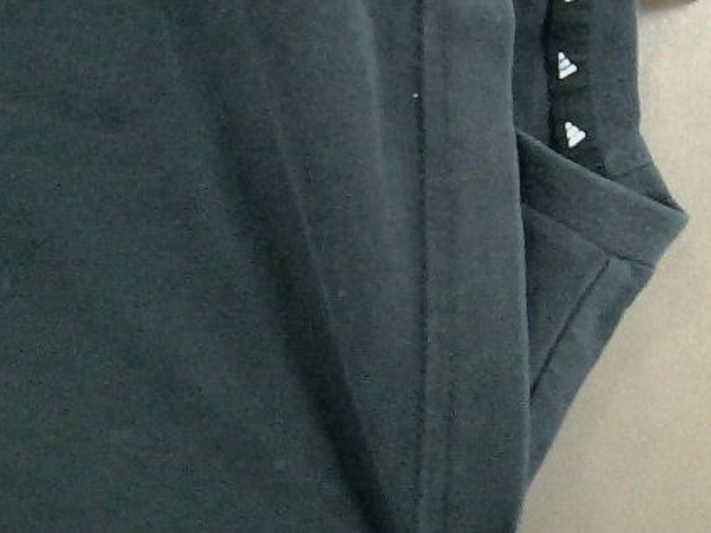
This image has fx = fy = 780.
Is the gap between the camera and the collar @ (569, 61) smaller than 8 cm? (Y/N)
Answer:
N
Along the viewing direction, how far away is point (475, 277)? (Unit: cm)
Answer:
16.6 cm
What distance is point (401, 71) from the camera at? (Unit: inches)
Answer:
6.8 in
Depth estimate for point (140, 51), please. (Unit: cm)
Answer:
17.6 cm
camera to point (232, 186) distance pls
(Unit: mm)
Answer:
171 mm
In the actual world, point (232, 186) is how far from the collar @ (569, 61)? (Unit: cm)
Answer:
9.1 cm
